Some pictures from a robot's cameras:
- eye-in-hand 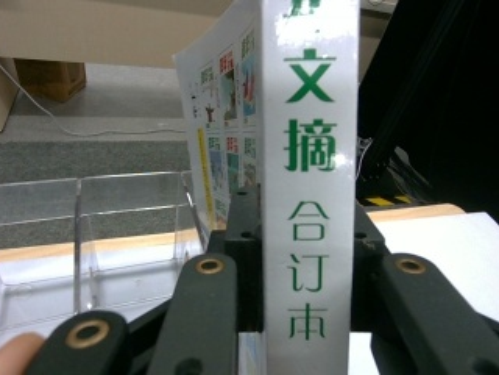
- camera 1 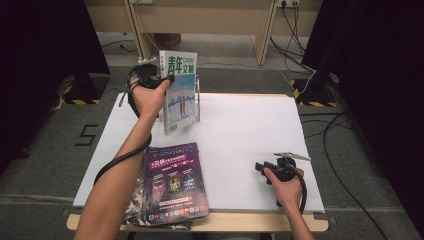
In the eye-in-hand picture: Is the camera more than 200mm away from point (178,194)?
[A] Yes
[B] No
A
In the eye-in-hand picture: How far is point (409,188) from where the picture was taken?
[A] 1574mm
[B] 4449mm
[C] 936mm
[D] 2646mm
A
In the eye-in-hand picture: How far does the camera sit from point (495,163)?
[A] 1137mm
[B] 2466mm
A
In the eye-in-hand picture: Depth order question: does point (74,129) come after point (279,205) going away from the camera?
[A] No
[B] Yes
B
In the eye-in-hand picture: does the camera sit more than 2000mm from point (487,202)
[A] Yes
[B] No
B
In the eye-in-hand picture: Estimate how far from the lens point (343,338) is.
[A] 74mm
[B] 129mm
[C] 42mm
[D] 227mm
A
